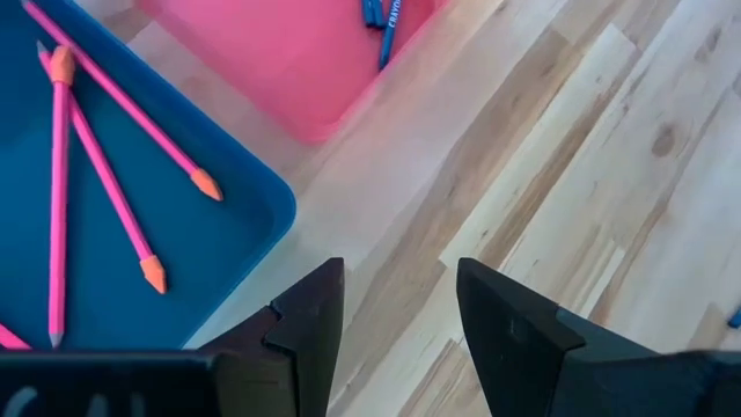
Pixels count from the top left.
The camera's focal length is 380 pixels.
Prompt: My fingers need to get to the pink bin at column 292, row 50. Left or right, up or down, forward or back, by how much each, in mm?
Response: Left: 71 millimetres, up: 74 millimetres and forward: 204 millimetres.

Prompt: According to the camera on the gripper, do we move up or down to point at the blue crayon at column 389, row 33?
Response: Up.

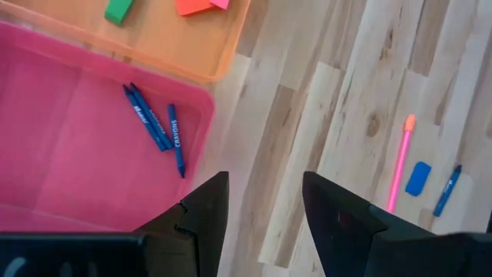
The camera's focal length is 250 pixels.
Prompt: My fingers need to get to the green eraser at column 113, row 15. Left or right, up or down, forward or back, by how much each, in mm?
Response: Left: 160 millimetres, up: 92 millimetres and forward: 208 millimetres.

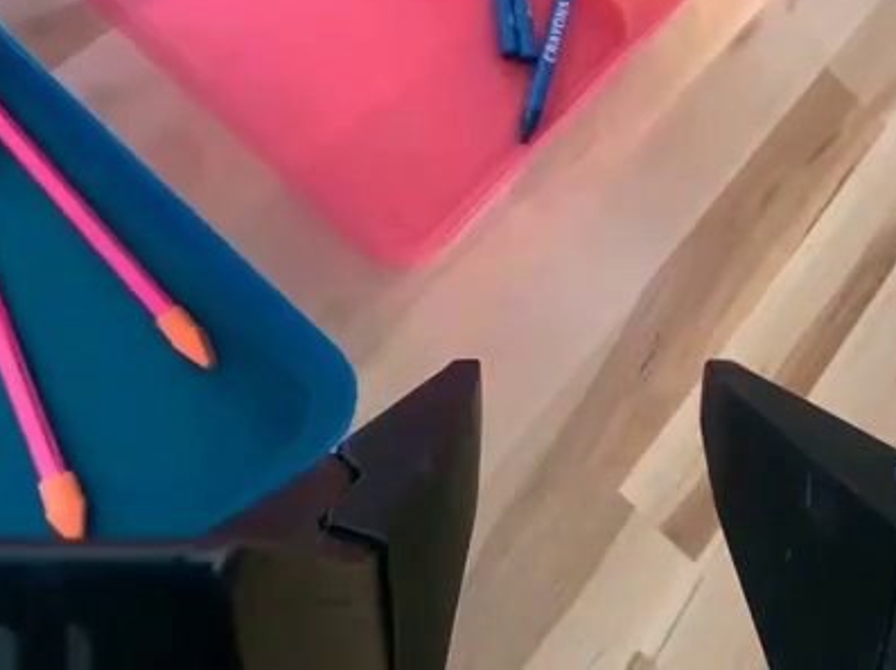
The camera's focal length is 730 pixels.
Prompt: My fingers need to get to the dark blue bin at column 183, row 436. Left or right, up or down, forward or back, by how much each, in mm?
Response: Left: 134 millimetres, down: 86 millimetres and forward: 122 millimetres.

